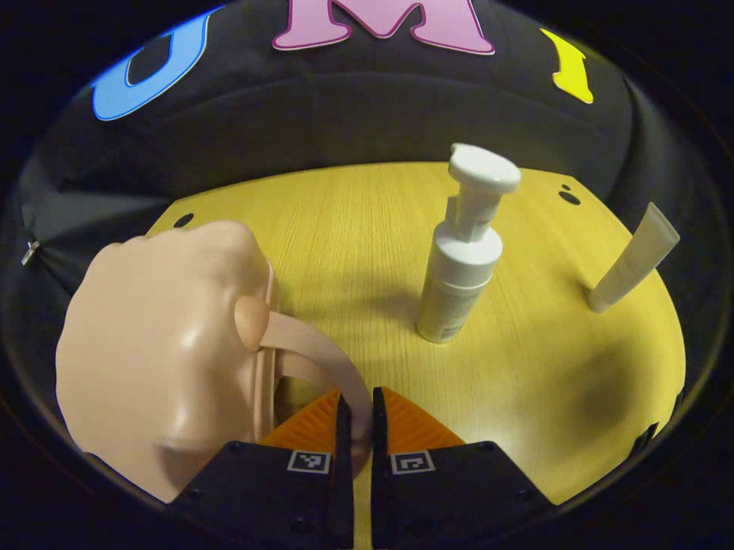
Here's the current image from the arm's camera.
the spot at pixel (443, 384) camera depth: 7.7 in
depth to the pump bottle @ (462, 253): 5.2 in
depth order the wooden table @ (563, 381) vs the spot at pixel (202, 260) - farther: The wooden table @ (563, 381)
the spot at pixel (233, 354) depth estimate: 4.7 in
